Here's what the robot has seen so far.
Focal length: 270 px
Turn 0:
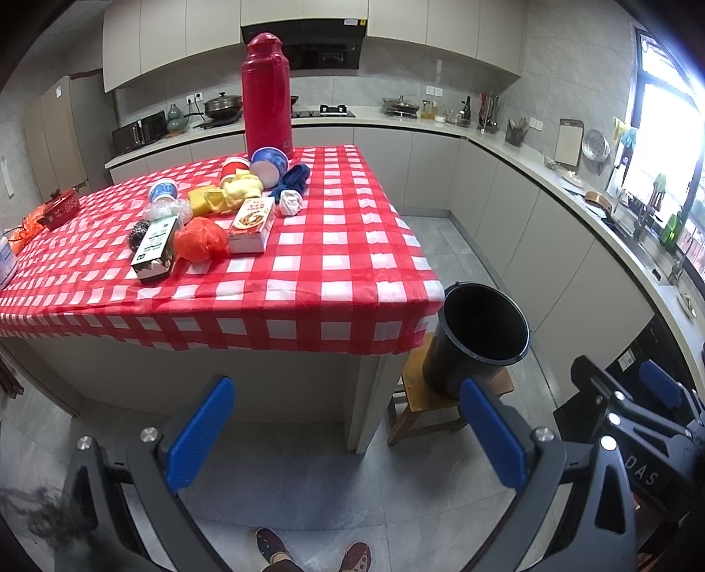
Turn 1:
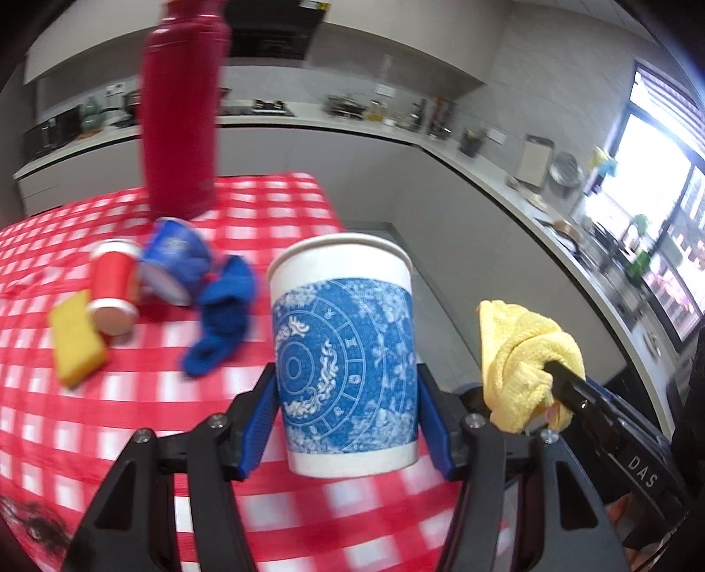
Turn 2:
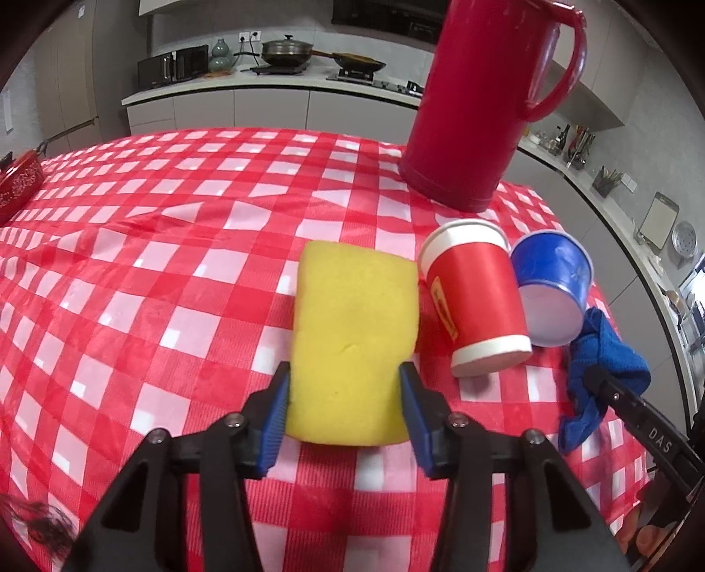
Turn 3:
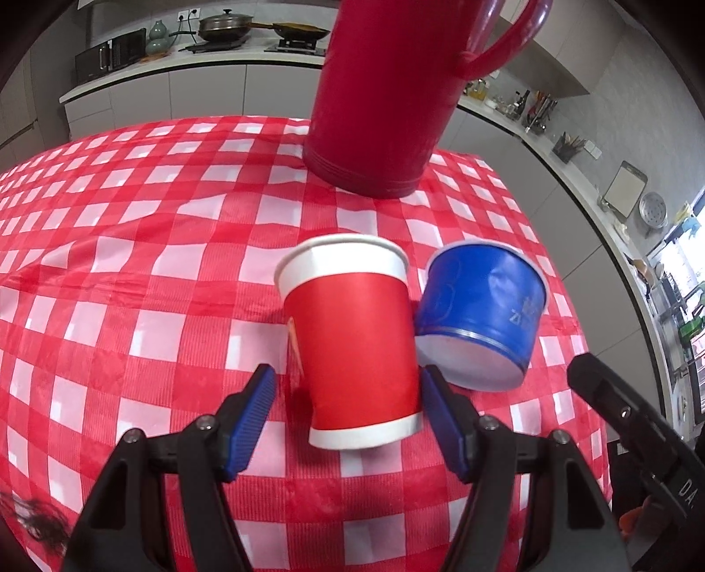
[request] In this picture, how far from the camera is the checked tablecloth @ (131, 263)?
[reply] Approximately 14.5 cm.
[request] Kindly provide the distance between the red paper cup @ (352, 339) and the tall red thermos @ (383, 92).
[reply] Just about 18.3 cm.
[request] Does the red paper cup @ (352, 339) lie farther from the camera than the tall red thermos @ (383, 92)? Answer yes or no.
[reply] No
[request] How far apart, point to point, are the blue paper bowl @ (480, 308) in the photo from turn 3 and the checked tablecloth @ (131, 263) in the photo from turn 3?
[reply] Estimated: 21.5 cm.
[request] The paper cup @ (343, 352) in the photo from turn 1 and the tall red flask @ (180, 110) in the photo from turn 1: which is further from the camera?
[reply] I'd go with the tall red flask.
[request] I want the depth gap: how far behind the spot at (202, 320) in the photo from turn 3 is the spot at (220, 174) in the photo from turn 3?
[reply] It's 6.8 cm deeper.
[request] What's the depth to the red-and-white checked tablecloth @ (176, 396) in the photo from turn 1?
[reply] I'd say 18.7 cm.
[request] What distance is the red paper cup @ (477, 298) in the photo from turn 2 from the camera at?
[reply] Its depth is about 13.2 cm.
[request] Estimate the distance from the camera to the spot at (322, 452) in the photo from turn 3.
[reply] The spot at (322, 452) in the photo from turn 3 sits about 12.2 cm away.
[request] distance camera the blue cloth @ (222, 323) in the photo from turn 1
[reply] Depth: 21.4 cm.
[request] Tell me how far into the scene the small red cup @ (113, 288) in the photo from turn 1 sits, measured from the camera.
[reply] It's about 18.3 cm away.
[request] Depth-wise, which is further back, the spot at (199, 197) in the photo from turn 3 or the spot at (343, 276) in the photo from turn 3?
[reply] I think the spot at (199, 197) in the photo from turn 3.
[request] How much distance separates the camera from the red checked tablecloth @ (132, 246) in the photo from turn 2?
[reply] The red checked tablecloth @ (132, 246) in the photo from turn 2 sits about 17.8 cm away.
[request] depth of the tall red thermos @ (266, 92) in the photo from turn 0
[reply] I'd estimate 49.1 cm.
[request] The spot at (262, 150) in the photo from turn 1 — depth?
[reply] I'd estimate 136.8 cm.
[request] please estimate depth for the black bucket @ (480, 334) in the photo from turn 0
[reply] That's 68.3 cm.
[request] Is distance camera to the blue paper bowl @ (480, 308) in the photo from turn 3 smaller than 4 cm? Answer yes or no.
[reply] No
